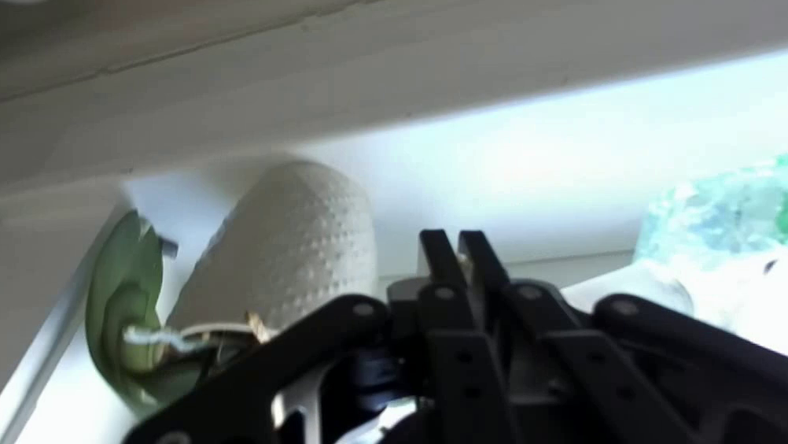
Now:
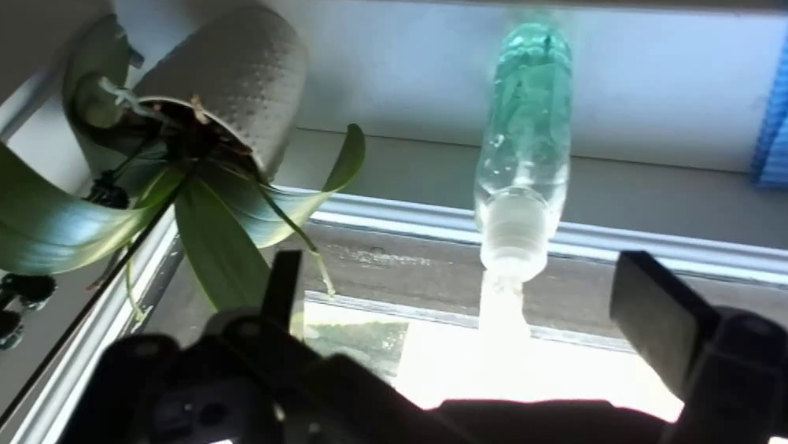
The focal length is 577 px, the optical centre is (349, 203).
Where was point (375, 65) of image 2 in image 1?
[452, 191]
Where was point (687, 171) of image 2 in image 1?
out of view
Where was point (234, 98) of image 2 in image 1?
[302, 299]
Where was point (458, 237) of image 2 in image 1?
hidden
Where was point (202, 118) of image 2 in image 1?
[268, 340]
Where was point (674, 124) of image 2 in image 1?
out of view
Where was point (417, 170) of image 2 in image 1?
hidden
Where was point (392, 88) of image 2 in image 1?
[479, 211]
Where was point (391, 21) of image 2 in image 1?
[462, 138]
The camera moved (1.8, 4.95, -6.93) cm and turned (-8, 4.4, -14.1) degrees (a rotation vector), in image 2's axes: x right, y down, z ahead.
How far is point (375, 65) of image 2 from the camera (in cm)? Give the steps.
Match in image 1: (452, 191)
Lens distortion: small
Without the rotation = (452, 191) rotated by (8, -4.4, 14.1) degrees = (418, 131)
Disparity in y = 131 - 65 = 66 px
Pixels from centre = 131 - 203 = -72 px
Depth = (focal length * move down - pixels from centre * move ahead) / disparity = (577 * 4.95 - (-72) * (-6.93)) / 66 = (2856.15 - 498.96) / 66 = 2357.19 / 66 = 35.7 cm
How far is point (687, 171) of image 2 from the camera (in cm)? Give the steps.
Match in image 1: out of view, so can't triangulate
Estimated depth ~ 37.3 cm
